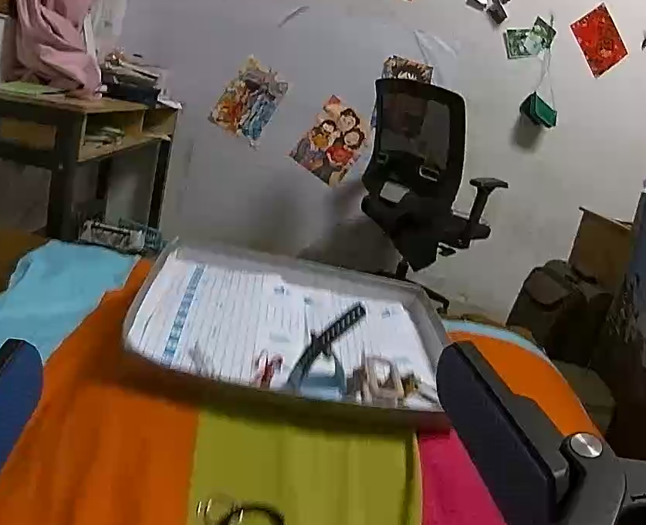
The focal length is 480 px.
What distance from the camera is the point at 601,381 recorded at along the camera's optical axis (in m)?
1.233

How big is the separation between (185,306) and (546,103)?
2271 mm

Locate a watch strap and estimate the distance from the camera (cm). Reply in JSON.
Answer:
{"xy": [328, 338], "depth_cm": 42.0}

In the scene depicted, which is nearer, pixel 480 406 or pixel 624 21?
pixel 480 406

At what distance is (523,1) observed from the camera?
2063 mm

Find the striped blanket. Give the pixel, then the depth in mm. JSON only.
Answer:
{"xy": [93, 458], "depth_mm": 339}

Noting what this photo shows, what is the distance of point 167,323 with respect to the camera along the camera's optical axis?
48.0cm

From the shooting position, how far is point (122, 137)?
1.405 metres

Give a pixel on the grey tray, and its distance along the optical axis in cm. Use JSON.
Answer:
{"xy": [428, 328], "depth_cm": 60.2}

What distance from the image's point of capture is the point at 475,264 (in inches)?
98.23

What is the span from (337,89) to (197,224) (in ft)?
3.181

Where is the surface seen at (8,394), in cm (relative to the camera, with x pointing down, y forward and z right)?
(3.1, 8.3, -6.6)

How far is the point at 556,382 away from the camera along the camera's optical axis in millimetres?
609

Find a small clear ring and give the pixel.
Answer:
(211, 512)

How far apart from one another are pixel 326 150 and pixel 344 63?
1.425 feet

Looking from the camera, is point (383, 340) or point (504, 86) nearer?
point (383, 340)

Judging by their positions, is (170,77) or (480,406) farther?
(170,77)

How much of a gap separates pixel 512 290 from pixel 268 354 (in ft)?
7.761

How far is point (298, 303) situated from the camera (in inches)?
23.48

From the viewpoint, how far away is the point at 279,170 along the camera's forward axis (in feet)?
7.456

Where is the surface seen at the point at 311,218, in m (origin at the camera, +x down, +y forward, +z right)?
(-0.216, 2.360, -0.057)
